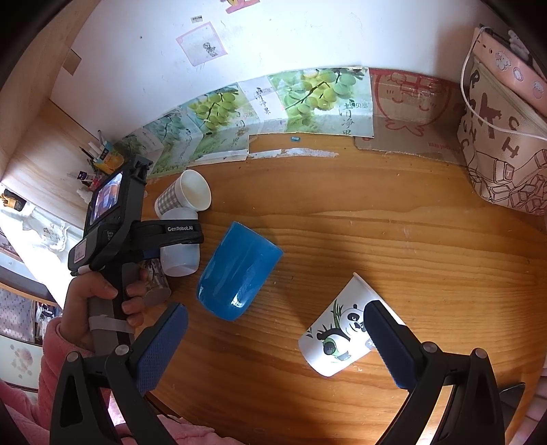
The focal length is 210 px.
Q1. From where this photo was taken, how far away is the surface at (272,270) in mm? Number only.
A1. 260

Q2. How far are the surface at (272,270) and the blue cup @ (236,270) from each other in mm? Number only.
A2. 58

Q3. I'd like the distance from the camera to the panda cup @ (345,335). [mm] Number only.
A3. 153

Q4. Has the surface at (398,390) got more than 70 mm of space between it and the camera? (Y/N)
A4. Y

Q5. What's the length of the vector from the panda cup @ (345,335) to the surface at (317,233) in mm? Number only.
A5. 136

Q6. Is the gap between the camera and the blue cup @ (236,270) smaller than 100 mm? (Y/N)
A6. N

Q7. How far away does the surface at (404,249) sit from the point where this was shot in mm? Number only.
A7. 213

